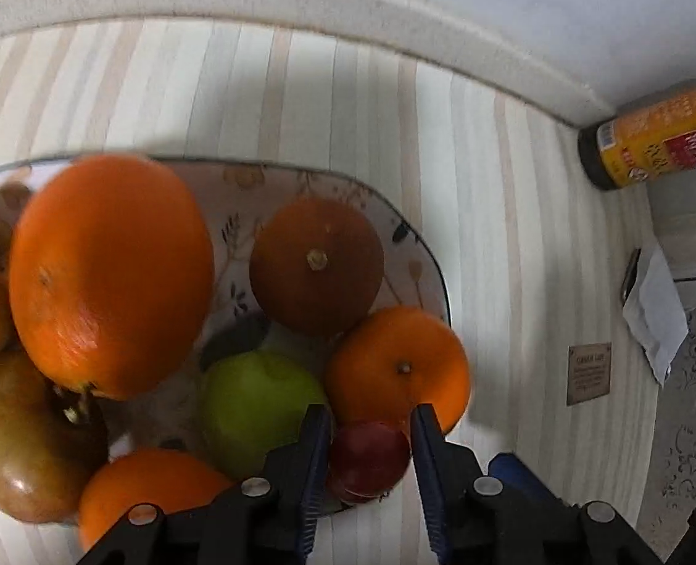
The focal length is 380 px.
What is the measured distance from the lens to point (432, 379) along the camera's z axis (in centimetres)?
13.9

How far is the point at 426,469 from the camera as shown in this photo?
0.087m

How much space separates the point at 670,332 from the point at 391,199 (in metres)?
0.362

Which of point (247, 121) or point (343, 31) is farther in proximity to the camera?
point (343, 31)

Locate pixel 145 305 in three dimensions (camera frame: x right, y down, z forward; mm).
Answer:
(-57, 5, 96)

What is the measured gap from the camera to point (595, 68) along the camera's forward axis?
22.0cm

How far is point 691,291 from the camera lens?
0.375 m

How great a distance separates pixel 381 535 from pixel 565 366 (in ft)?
0.617

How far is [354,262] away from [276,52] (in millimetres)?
152

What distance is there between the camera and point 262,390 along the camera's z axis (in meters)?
0.124

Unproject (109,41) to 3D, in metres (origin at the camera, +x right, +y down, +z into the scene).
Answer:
(-0.142, -0.147, 0.157)

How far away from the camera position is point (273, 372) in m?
0.130

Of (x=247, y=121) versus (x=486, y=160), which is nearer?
(x=247, y=121)

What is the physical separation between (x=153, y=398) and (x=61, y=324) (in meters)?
0.080

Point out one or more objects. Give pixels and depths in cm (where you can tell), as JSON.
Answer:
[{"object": "green apple", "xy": [260, 409], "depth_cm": 12.1}, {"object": "dark orange fruit", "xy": [316, 266], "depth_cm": 12.5}, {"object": "small red fruit", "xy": [368, 462], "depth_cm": 10.3}, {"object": "patterned plate", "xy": [414, 268], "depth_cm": 18.3}, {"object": "sauce bottle", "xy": [691, 135]}]

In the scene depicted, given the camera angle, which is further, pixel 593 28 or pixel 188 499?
pixel 593 28

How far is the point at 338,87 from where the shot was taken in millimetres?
206

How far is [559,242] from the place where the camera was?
0.265m
